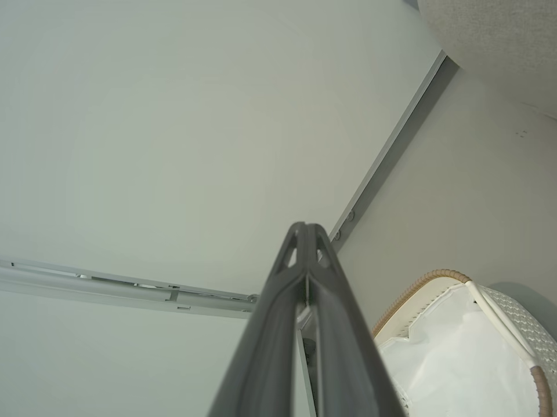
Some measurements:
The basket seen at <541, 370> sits 26 cm from the camera.
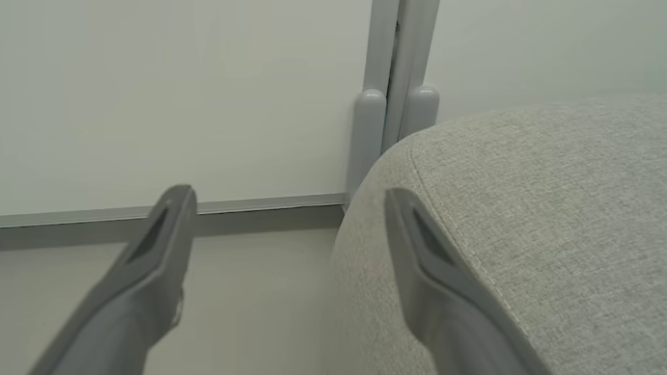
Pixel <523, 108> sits 34 cm from the camera.
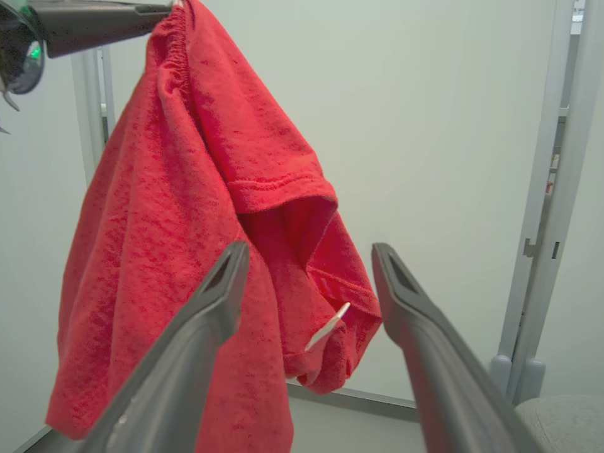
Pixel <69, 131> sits 64 cm from the camera.
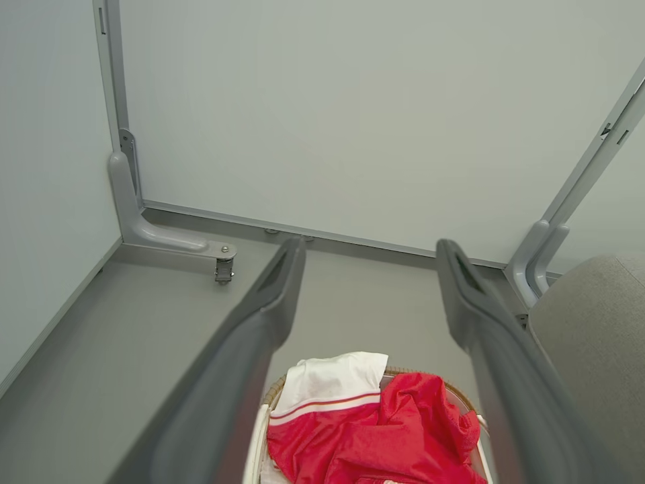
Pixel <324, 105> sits 63 cm from the camera.
